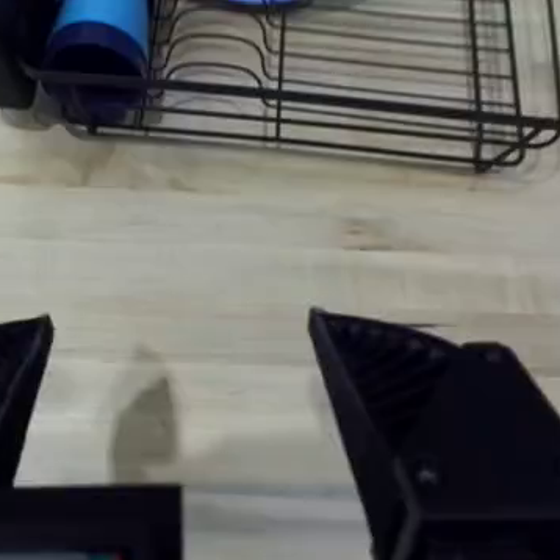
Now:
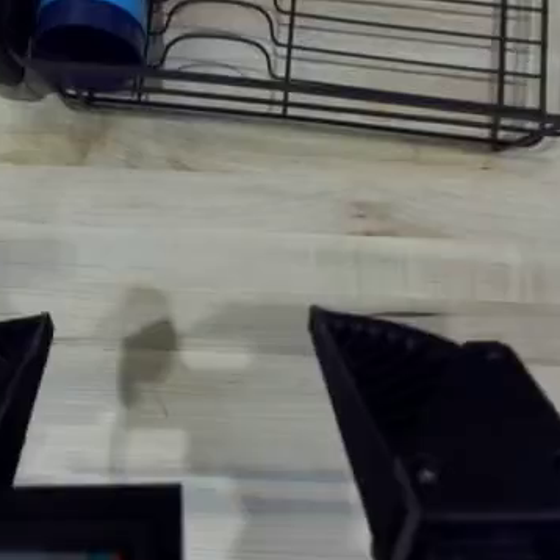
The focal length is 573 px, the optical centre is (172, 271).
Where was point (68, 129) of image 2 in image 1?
[72, 154]
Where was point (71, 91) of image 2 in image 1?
[76, 115]
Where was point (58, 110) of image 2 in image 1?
[64, 138]
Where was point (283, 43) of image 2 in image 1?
[274, 76]
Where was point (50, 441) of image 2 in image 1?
[49, 456]
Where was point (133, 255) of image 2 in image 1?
[133, 269]
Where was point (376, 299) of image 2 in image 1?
[376, 311]
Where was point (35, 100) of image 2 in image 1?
[42, 130]
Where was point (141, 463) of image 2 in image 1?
[138, 481]
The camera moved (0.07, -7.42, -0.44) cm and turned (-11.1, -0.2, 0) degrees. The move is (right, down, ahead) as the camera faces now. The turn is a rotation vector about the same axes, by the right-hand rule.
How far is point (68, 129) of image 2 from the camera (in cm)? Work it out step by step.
In image 1: (72, 154)
Lens distortion: small
With the camera's turn undone = (72, 154) rotated by (11.1, 0.2, 0) degrees = (68, 32)
Parallax in y = 32 − 129 = -97 px
Pixels from centre = 32 − 271 = -239 px
Depth = (focal length × move down − pixels from centre × move ahead) / parallax = (573 × (-7.42) − (-239) × (-0.44)) / (-97) = (-4251.66 − 105.16) / (-97) = -4356.82 / (-97) = 44.9 cm
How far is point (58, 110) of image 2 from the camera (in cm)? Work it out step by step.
In image 1: (64, 138)
Lens distortion: small
With the camera's turn undone = (64, 138) rotated by (11.1, 0.2, 0) degrees = (59, 14)
Parallax in y = 14 − 110 = -96 px
Pixels from centre = 14 − 271 = -257 px
Depth = (focal length × move down − pixels from centre × move ahead) / parallax = (573 × (-7.42) − (-257) × (-0.44)) / (-96) = (-4251.66 − 113.08) / (-96) = -4364.74 / (-96) = 45.5 cm
